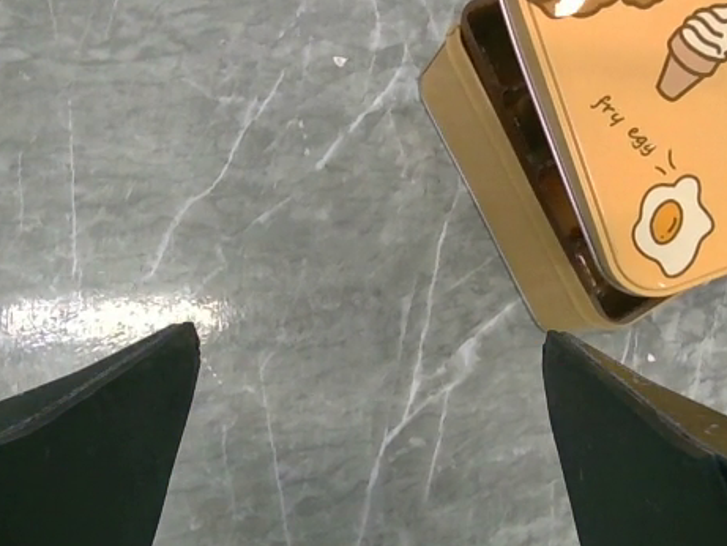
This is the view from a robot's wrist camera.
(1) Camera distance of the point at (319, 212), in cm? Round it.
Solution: Roughly 33 cm
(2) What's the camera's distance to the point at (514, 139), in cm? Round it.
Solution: Roughly 30 cm
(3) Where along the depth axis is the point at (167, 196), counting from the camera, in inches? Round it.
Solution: Roughly 12 in
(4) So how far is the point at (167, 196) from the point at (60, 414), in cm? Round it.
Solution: Roughly 24 cm
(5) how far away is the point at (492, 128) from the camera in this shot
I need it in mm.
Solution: Roughly 307 mm
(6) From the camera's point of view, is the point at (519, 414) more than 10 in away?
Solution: Yes
